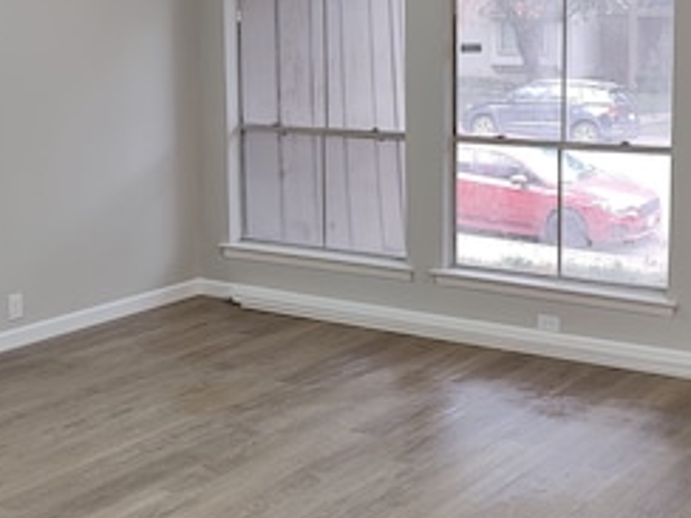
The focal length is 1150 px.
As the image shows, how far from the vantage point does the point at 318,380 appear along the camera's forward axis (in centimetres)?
535

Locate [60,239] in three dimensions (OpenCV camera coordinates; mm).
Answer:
(-1479, -111, 6099)

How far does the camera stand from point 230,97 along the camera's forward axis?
6696 mm

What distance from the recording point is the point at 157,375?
548 centimetres

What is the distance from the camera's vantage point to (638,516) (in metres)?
3.85

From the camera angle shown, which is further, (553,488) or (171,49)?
(171,49)

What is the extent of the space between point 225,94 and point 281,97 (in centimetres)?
35

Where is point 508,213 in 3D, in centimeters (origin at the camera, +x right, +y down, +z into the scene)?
(84, -23, 585)

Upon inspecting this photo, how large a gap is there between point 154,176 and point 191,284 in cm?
71

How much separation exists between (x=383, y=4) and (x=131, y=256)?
1.99 meters

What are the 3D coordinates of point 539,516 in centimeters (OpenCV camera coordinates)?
(65, 85, 388)

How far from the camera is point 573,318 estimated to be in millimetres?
5581

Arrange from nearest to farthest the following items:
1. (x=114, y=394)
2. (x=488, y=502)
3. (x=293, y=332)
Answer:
(x=488, y=502) → (x=114, y=394) → (x=293, y=332)

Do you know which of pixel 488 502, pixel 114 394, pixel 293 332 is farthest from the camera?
pixel 293 332

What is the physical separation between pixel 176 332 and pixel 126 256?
0.61 m

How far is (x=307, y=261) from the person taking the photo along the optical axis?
6.48 metres

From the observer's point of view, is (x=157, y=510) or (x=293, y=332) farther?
(x=293, y=332)

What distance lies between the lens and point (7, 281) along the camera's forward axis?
5.88 metres

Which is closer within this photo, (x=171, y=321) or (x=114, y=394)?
(x=114, y=394)

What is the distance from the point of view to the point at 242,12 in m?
6.63

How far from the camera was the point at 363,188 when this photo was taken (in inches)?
250

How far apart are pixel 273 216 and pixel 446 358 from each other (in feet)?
5.26

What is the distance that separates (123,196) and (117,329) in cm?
74
